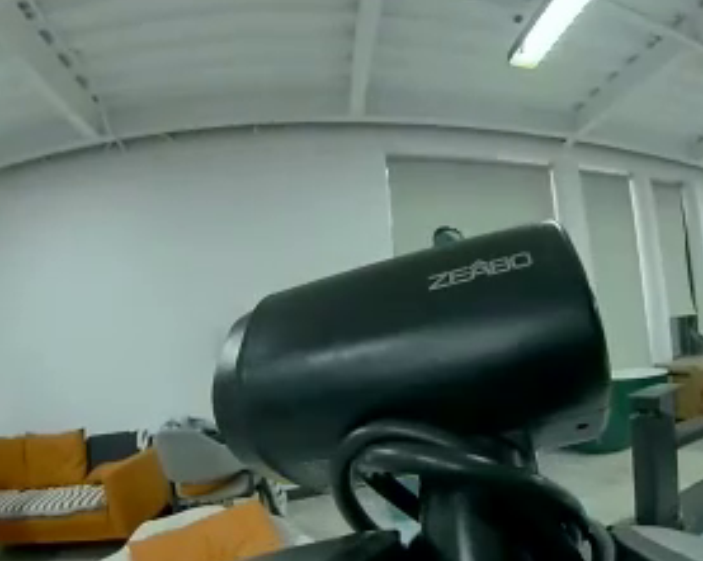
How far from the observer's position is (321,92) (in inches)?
116.92

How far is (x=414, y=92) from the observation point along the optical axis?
9.637ft

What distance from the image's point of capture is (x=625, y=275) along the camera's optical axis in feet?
10.450

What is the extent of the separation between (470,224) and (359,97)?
134.4 centimetres

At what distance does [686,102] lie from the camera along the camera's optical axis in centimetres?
245.6

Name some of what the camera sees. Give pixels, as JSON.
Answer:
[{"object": "dryer", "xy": [420, 349]}]

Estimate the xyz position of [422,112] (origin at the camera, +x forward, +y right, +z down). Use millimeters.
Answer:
(2963, 481, -1320)

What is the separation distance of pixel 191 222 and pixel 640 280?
4.089 m

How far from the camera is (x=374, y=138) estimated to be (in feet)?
10.448

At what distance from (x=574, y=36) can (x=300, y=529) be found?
3.652 meters

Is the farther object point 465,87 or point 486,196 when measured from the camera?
point 486,196

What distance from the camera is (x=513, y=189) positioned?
3287 millimetres

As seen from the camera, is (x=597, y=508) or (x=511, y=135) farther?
(x=511, y=135)

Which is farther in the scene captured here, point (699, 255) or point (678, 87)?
point (699, 255)

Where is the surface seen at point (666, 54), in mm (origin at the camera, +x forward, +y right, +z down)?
(1879, 1924, -1691)

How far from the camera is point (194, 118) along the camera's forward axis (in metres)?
2.914

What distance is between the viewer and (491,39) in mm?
2276

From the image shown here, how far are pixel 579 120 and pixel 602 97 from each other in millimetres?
346
